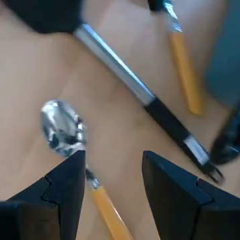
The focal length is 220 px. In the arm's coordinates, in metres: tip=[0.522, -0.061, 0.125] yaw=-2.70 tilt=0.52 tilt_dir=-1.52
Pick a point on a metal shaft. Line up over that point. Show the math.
Metal shaft: pixel (138, 87)
Spot straight below the gripper: (78, 154)
Gap right in the image ≈ 0.063 m
Gap up in the image ≈ 0.073 m
Image right, in the arm's axes = (cos(yaw), sin(yaw)) = (cos(-2.70), sin(-2.70)) = (-0.904, -0.427)
Image up, in the arm's axes = (-sin(yaw), cos(yaw)) = (0.427, -0.904)
Move = gap right · image right + gap up · image up = 0.063 · (-0.904, -0.427) + 0.073 · (0.427, -0.904) = (-0.026, -0.093) m
Target = tip + move = (0.522, -0.061) + (-0.026, -0.093) = (0.496, -0.154) m
Length of the move = √((-0.026)² + (-0.093)²) = 0.097 m
Already lined up (within 0.02 m)? 0.097 ≥ 0.02, so no
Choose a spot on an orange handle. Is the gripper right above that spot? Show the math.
Orange handle: pixel (108, 212)
Spot straight below the gripper: (78, 154)
Gap right in the image ≈ 0.031 m
Gap up in the image ≈ -0.059 m
Image right, in the arm's axes = (cos(yaw), sin(yaw)) = (cos(-2.70), sin(-2.70)) = (-0.904, -0.427)
Image up, in the arm's axes = (-sin(yaw), cos(yaw)) = (0.427, -0.904)
Move = gap right · image right + gap up · image up = 0.031 · (-0.904, -0.427) + (-0.059) · (0.427, -0.904) = (-0.053, 0.040) m
Target = tip + move = (0.522, -0.061) + (-0.053, 0.040) = (0.469, -0.021) m
Length of the move = √((-0.053)² + 0.040²) = 0.066 m
Lined up (within 0.02 m)? 0.066 ≥ 0.02, so no
